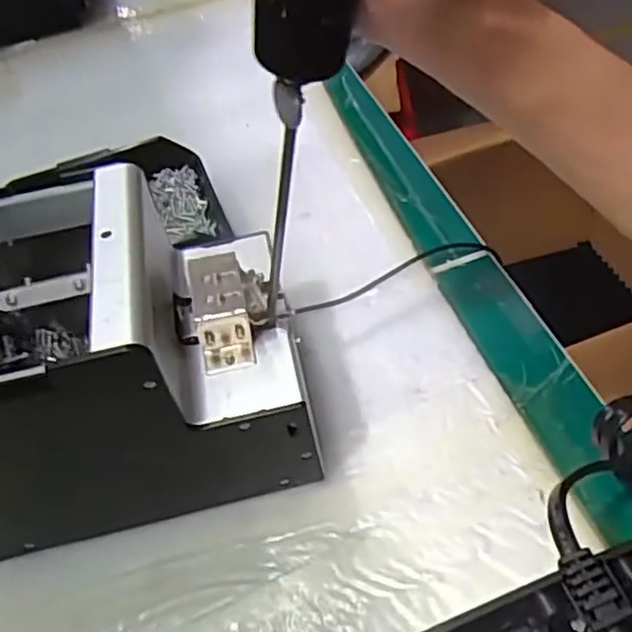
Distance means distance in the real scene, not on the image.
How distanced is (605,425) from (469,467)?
7.9 cm

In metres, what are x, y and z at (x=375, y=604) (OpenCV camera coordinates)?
(0.029, 0.139, 0.344)

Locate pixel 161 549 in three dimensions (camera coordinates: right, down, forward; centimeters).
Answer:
(-7.9, 12.1, 37.7)

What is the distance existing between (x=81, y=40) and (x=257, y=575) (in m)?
0.611

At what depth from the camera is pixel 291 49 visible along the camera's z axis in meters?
0.236

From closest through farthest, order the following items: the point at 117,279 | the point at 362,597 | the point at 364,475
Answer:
the point at 117,279 → the point at 362,597 → the point at 364,475

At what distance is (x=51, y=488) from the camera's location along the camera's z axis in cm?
34.4

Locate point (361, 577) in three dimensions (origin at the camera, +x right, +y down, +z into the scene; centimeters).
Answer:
(2.3, 12.9, 35.4)

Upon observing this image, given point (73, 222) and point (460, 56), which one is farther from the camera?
point (73, 222)

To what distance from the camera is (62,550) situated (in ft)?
1.264

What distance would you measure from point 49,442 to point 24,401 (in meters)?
0.032

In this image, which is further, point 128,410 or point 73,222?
point 73,222

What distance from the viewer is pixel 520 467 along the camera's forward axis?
14.83 inches

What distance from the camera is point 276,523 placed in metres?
0.377

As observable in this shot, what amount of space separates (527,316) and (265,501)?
0.203 meters

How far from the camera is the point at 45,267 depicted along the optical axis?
393 mm

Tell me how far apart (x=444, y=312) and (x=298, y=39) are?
0.842 ft

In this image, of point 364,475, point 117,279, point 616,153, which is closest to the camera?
point 616,153

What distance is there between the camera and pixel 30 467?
327mm

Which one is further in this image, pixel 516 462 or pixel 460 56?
pixel 516 462

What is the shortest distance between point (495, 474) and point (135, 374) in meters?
0.197

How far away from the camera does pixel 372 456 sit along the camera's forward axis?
15.59 inches

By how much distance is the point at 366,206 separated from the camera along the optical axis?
1.753 feet
